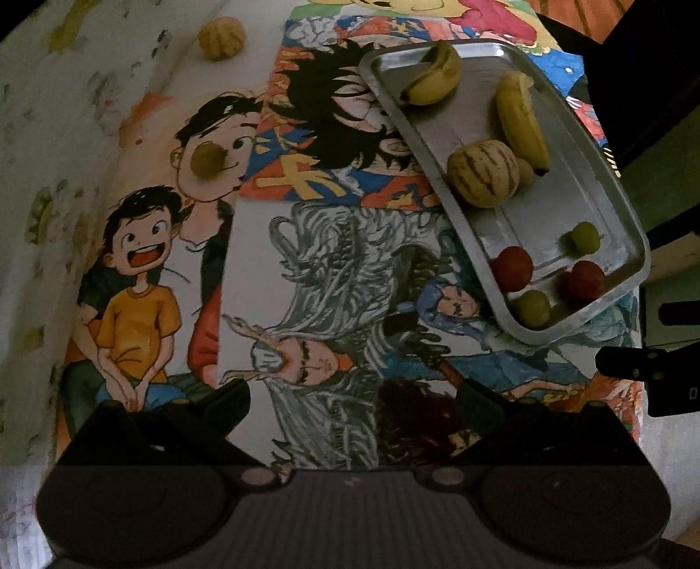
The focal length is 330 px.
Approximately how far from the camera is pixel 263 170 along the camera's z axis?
0.744ft

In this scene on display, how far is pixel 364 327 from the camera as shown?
20.8 centimetres

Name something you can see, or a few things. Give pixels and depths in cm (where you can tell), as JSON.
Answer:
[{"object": "striped melon", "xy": [483, 173], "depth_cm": 19.1}, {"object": "metal tray", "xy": [613, 192], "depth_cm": 22.9}, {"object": "green fruit", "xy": [206, 161], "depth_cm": 21.2}, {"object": "patterned wall covering", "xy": [52, 131]}]

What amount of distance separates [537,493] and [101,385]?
0.27 m

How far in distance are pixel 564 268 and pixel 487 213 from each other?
3.17 inches

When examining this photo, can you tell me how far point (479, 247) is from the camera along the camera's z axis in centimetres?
21.3

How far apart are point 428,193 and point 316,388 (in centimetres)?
16.2

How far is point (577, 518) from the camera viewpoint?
0.116 feet

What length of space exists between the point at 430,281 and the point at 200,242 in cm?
16.6

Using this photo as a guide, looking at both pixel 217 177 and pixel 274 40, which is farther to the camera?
pixel 274 40

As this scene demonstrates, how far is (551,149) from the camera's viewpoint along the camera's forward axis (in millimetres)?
243

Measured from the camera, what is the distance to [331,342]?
0.20 meters

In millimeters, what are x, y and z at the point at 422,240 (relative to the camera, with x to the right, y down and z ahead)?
(49, -44, 222)

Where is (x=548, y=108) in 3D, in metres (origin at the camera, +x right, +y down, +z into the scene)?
(0.207, -0.206, 0.251)

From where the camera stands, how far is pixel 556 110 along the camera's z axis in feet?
0.81

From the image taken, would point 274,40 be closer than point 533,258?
No

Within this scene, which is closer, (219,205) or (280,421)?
(280,421)

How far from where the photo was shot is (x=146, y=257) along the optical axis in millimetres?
212
